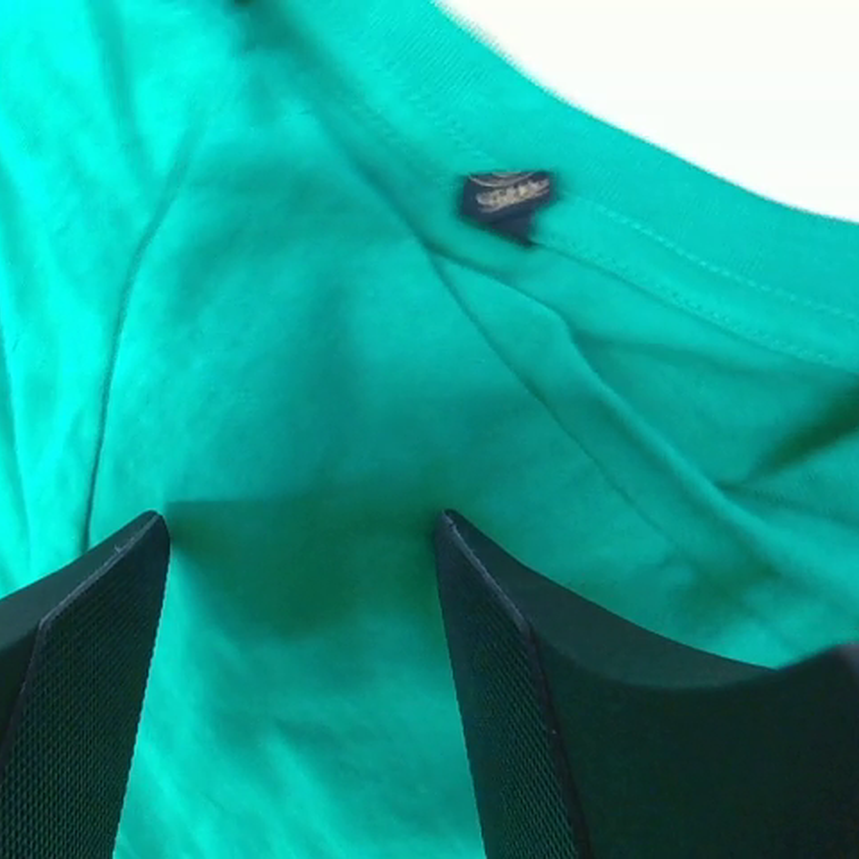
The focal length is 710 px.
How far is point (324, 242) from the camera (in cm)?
14.2
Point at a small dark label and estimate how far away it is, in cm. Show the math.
Position in the image: (505, 194)
Endpoints: (463, 178), (539, 210)
Size in pixels = √((539 − 463)² + (210 − 178)²) = 82 px
Physical size ≈ 1.6 cm
Distance = focal length × physical size ÷ size in pixels = 710 × 1.6 ÷ 82 = 13.9 cm
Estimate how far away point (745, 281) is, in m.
0.126
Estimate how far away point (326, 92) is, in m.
0.138
